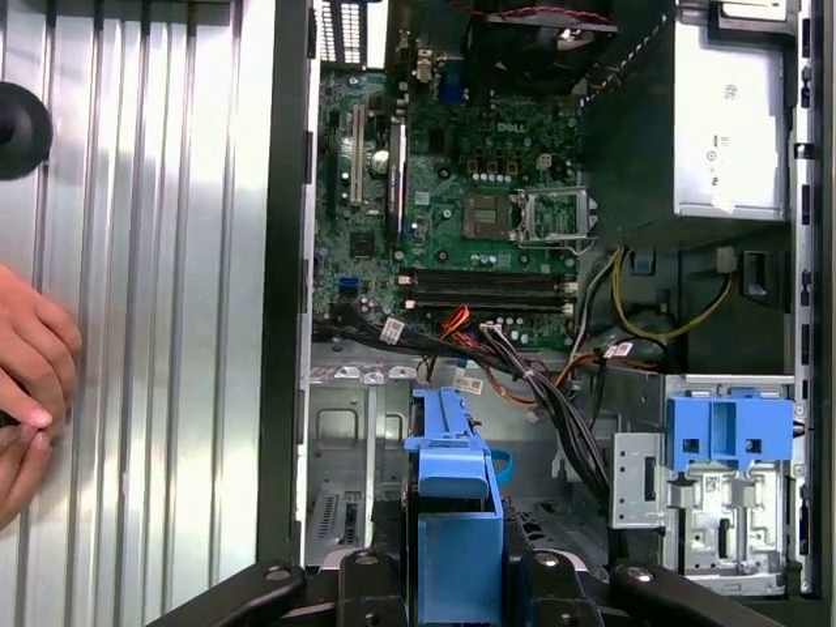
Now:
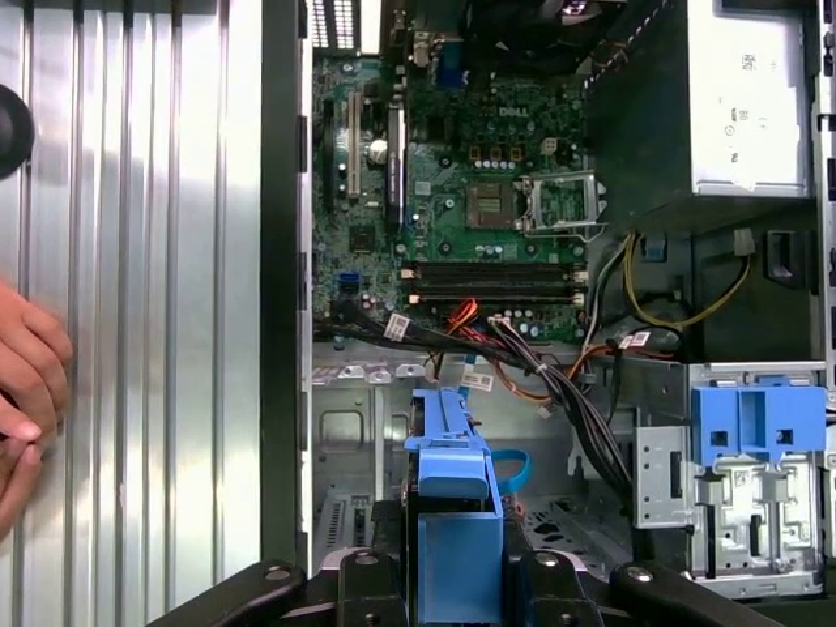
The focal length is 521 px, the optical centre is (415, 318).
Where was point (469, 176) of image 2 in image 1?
[466, 188]
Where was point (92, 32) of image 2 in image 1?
[110, 39]
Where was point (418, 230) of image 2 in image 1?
[416, 238]
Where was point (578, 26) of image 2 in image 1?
[573, 51]
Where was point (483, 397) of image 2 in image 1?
[474, 400]
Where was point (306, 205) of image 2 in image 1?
[309, 214]
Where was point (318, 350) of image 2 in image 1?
[316, 351]
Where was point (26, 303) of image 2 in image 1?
[39, 297]
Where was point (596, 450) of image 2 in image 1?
[577, 453]
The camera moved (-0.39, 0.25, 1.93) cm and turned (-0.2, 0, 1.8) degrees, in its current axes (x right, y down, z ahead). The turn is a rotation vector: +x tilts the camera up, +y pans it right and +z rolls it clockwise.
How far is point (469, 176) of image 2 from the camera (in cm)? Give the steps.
Match in image 1: (466, 188)
Lens distortion: small
Without the rotation = (466, 188) rotated by (0.2, 0, -1.8) degrees = (462, 185)
Shift in y = 185 − 176 = 9 px, too small to triangulate
Depth by eye ≈ 44.9 cm
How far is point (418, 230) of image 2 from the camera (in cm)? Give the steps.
Match in image 1: (416, 238)
Lens distortion: small
Without the rotation = (416, 238) rotated by (0.2, 0, -1.8) degrees = (413, 236)
Shift in y = 236 − 230 = 6 px, too small to triangulate
Depth by eye ≈ 44.4 cm
